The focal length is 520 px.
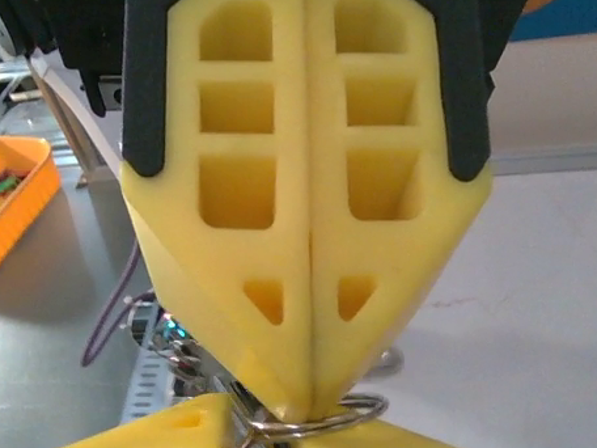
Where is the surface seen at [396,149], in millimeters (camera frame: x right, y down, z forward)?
(13, -10, 73)

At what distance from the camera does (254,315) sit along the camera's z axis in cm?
6.5

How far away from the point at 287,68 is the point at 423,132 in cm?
2.1

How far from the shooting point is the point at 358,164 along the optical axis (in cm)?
7.4

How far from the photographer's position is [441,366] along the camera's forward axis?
20.09 inches

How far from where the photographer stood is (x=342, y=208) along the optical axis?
7.0 centimetres

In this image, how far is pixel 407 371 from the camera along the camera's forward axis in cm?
50.9

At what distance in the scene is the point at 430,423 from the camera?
471 mm

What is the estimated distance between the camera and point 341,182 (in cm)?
7.1

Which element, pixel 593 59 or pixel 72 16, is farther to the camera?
pixel 593 59

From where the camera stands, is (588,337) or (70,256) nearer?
(588,337)

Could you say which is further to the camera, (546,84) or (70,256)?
(546,84)

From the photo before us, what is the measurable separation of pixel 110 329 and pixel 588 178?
607mm

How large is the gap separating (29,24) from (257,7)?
0.37 m

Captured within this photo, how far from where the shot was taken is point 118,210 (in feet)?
2.37

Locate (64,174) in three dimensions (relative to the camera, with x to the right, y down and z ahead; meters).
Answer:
(-0.375, -0.079, 0.799)

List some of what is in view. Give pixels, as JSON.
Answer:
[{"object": "keys", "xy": [360, 408]}]

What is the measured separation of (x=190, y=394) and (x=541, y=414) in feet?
1.07
